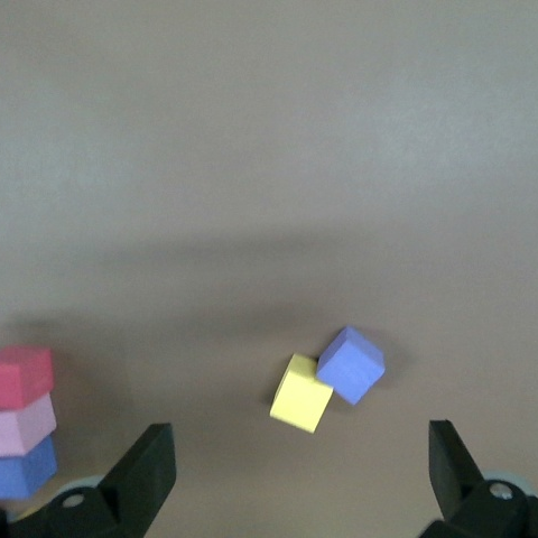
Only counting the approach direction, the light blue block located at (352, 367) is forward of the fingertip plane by 33.6 centimetres.
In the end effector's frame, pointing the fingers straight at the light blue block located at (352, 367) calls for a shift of 3.9 centimetres right and 9.3 centimetres down.
